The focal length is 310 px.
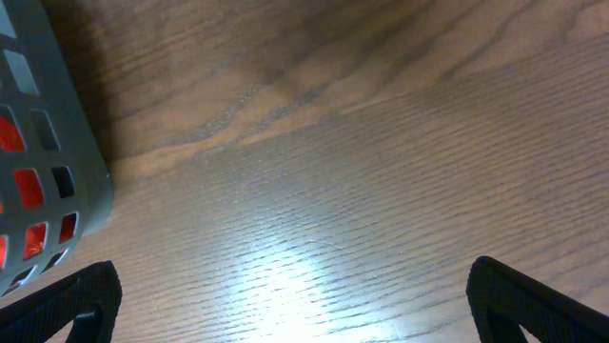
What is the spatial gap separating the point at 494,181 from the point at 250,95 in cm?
17.3

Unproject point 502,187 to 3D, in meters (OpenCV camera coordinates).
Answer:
(0.132, 0.011, 0.201)

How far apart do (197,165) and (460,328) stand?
22.0cm

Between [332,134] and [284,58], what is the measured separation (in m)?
0.061

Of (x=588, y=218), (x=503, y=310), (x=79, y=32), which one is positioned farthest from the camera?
(x=79, y=32)

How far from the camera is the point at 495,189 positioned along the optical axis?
0.661 feet

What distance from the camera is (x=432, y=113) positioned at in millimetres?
202

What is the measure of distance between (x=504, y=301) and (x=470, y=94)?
0.159m

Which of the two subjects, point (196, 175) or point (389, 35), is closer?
point (389, 35)

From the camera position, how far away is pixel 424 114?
0.202 meters

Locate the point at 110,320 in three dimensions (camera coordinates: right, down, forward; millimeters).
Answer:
(-54, 42, 86)

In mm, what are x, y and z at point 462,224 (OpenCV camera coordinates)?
(108, 37, 207)

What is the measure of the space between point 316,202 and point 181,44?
0.484 ft

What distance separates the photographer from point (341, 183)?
214mm

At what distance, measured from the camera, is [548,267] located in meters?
0.202

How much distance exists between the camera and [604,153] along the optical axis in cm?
19.1

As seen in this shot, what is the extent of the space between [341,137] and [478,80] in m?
0.094

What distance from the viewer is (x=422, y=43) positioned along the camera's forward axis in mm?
198

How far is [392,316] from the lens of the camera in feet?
0.721

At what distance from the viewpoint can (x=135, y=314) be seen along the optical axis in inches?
9.70

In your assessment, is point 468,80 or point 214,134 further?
point 214,134

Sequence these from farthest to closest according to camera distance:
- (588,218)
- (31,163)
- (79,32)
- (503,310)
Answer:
1. (79,32)
2. (588,218)
3. (31,163)
4. (503,310)

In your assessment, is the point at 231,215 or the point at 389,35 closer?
the point at 389,35
